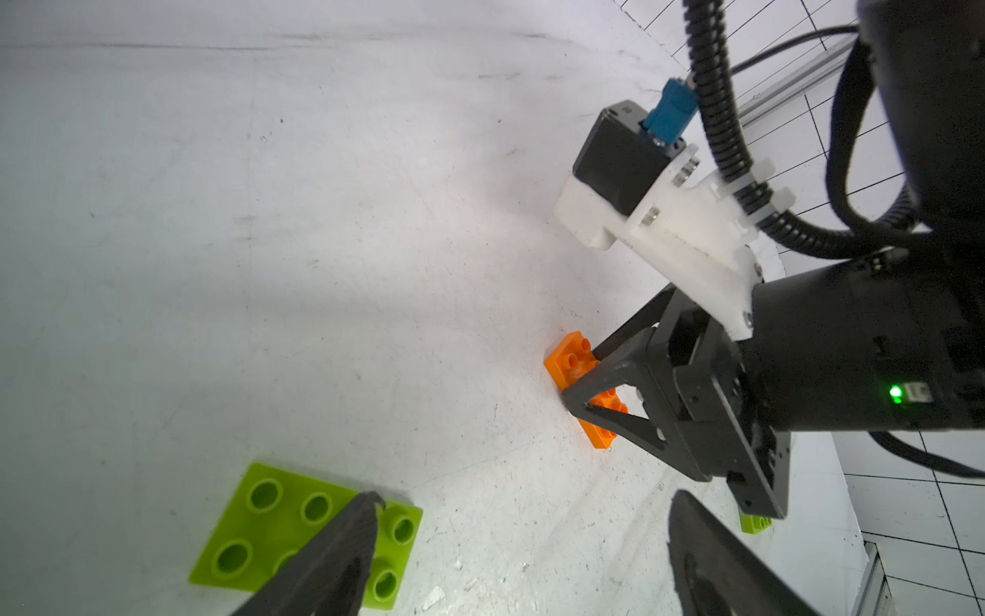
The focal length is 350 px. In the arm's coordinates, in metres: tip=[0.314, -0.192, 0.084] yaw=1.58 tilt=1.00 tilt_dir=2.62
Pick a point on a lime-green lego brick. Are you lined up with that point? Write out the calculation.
Lime-green lego brick: pixel (264, 527)
Going straight down, the gripper lands at: (405, 482)
Error right in the picture ≈ -0.049 m
Error up in the picture ≈ -0.009 m
Picture right, in the arm's axes = (cos(yaw), sin(yaw)) = (cos(1.58), sin(1.58)) = (-0.009, 1.000)
Picture up, in the arm's axes = (-sin(yaw), cos(yaw)) = (-1.000, -0.009)
Move = error right × picture right + error up × picture up = -0.049 × (-0.009, 1.000) + (-0.009) × (-1.000, -0.009) = (0.009, -0.049) m
Target = tip + move = (0.314, -0.192) + (0.009, -0.049) = (0.323, -0.241) m
Distance to move = √(0.009² + (-0.049)²) = 0.050 m
Lined up (within 0.02 m)? 0.050 ≥ 0.02, so no
